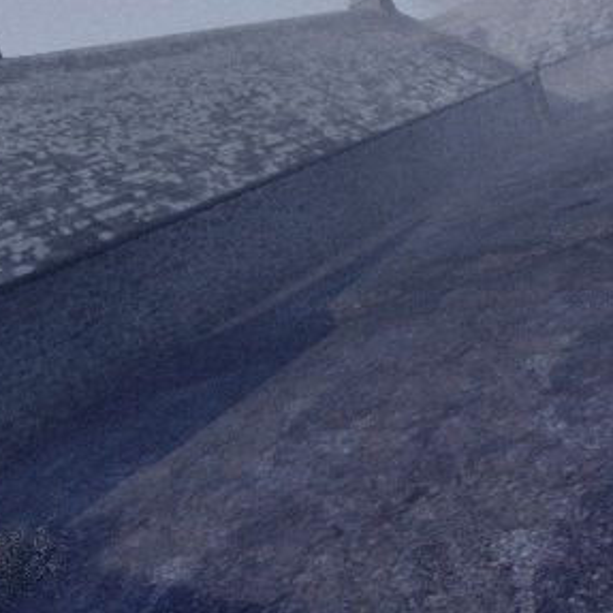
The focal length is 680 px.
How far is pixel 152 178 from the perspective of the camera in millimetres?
16777

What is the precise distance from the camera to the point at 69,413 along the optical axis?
13777 mm

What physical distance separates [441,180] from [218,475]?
18720 millimetres

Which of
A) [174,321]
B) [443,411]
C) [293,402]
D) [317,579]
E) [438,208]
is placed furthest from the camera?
[438,208]

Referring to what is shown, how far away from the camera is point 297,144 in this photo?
20218 mm

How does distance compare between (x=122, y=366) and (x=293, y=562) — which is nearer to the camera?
(x=293, y=562)

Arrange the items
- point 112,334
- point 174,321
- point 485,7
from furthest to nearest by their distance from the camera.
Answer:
point 485,7, point 174,321, point 112,334

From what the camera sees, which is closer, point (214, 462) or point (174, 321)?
point (214, 462)

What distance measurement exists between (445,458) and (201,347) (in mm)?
8910

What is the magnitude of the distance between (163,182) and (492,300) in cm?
901

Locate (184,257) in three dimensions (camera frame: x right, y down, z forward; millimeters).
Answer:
(-2891, -1236, 16138)

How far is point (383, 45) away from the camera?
98.2 feet

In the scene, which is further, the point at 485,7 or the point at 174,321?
the point at 485,7

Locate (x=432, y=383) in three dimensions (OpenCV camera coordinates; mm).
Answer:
(1578, 886, 9094)

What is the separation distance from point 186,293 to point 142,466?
666 centimetres

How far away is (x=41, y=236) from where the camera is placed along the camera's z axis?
553 inches

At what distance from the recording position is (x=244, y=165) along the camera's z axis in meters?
18.4

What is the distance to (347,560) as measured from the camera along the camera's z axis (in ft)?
20.7

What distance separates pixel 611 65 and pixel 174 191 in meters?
32.0

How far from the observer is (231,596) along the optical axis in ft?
21.0

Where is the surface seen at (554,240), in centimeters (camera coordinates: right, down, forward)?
(475, -136, 1339)

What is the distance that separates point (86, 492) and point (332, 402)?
3537 mm

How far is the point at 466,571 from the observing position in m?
5.64
